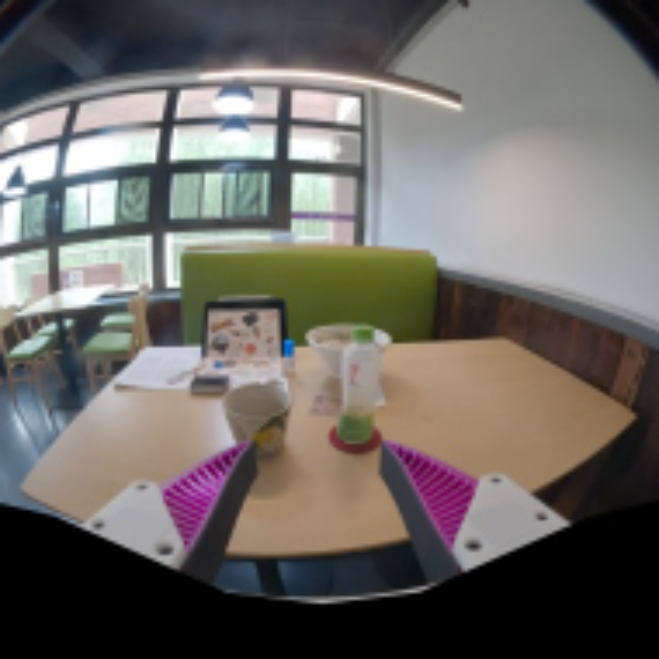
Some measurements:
Of the point at (137, 466) and the point at (417, 296), the more remote from the camera is the point at (417, 296).
The z-distance from the camera to the point at (272, 105) is 9.1 feet.
The estimated distance from the point at (265, 202) to the point at (195, 154) is 3.3 feet.
The direct distance between the point at (417, 296) and the point at (137, 466) works out to 4.9 feet.
Relative to the camera, the point at (265, 202) sits at a depth of 10.1 feet.
As the crow flies, the point at (272, 105) to the point at (286, 261) is 8.8 feet.
